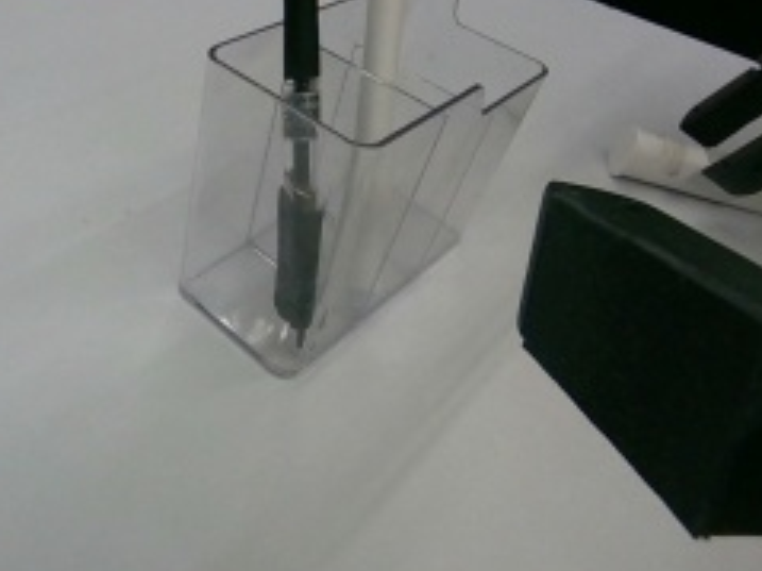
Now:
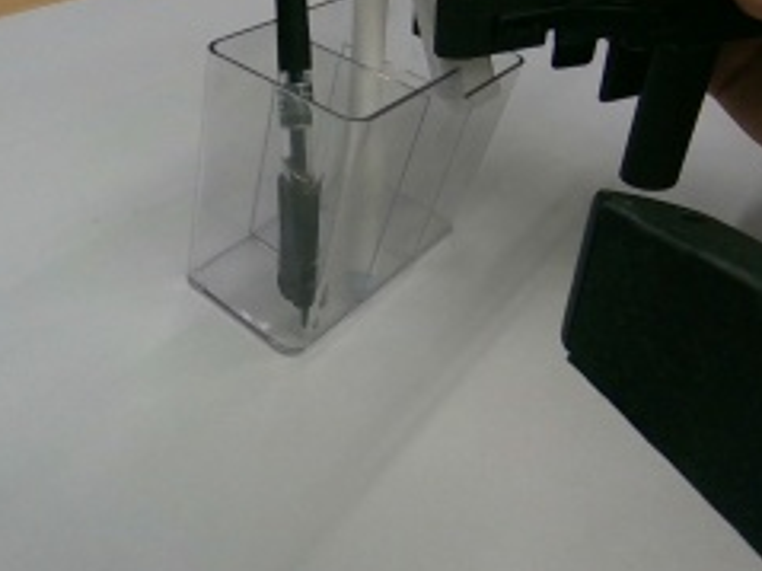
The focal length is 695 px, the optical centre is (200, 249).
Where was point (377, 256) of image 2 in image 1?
[381, 275]
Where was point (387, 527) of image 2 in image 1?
out of view
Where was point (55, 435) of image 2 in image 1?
[34, 458]
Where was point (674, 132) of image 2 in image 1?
moved
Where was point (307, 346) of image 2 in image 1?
[302, 368]
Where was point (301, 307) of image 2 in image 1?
[297, 328]
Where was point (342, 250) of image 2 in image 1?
[344, 273]
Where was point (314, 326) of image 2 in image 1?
[310, 348]
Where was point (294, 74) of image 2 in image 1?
[300, 83]
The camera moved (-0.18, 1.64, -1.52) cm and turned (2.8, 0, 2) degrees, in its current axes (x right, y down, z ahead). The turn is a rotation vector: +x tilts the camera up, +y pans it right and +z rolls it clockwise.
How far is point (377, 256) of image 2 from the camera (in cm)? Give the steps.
Match in image 1: (381, 275)
Lens distortion: small
Without the rotation = (381, 275) rotated by (-2.8, 0, -2) degrees = (383, 303)
Parallax in y = 303 - 256 = 47 px
Pixels from centre = 303 - 249 = 54 px
Depth = (focal length × move down - pixels from centre × move ahead) / parallax = (695 × 1.64 - 54 × (-1.52)) / 47 = (1139.8 - (-82.08)) / 47 = 1221.88 / 47 = 26.0 cm
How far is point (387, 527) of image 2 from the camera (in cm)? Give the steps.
Match in image 1: out of view, so can't triangulate
Estimated depth ≈ 21.2 cm
